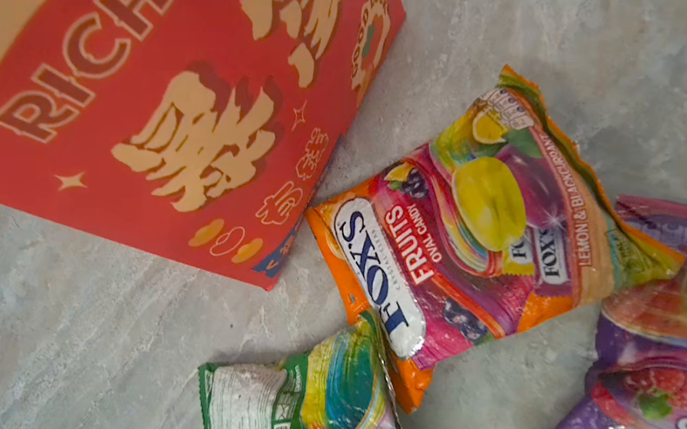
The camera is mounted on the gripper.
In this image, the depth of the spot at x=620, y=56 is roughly 26.8 centimetres.
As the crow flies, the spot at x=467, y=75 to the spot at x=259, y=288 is 19.5 centimetres.
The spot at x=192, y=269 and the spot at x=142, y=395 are 9.9 centimetres apart.
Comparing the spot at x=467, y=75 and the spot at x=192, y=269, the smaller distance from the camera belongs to the spot at x=467, y=75.
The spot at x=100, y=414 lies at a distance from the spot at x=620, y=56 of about 43.1 centimetres.
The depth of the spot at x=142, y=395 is 33.5 centimetres.
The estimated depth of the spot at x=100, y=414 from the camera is 34.6 centimetres.
